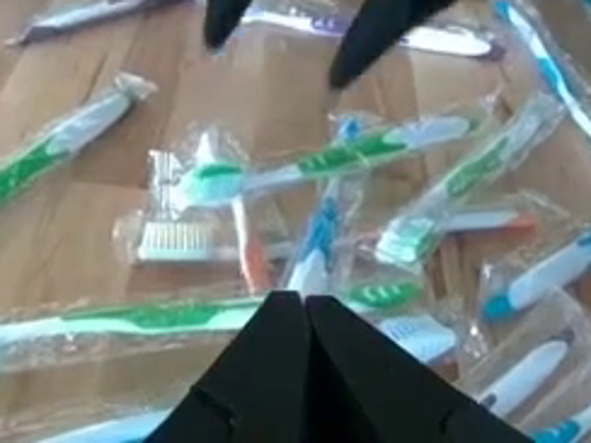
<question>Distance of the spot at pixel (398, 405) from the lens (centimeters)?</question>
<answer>Estimated at 7.5 centimeters.</answer>
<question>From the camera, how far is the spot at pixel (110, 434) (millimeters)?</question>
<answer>I'd say 257 millimeters.</answer>
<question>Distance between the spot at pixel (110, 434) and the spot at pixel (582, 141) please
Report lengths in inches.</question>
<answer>Estimated: 11.9 inches.</answer>
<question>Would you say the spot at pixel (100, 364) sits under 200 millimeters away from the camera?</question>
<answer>no</answer>
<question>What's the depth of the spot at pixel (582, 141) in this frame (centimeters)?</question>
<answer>It's about 43.6 centimeters away.</answer>
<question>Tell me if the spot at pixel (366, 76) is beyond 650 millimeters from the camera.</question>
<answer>no</answer>
